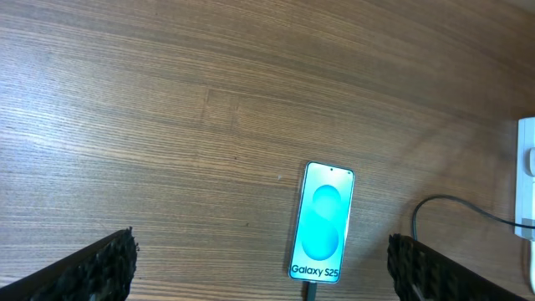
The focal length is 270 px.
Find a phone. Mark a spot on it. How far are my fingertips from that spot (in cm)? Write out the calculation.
Where the fingertips would meet: at (265, 247), depth ≈ 9.5 cm
Phone: at (329, 179), depth ≈ 35.0 cm
Forward = object depth - fingertip depth = 35.0 - 9.5 = 25.5 cm
Right of the fingertips ≈ 8.1 cm
Down from the fingertips ≈ 0.2 cm
Distance = √(forward² + right² + down²) = √(25.5² + 8.1² + 0.2²) = 26.8 cm
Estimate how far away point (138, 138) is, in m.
0.298
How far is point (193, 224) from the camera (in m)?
0.306
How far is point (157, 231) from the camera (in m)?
0.295
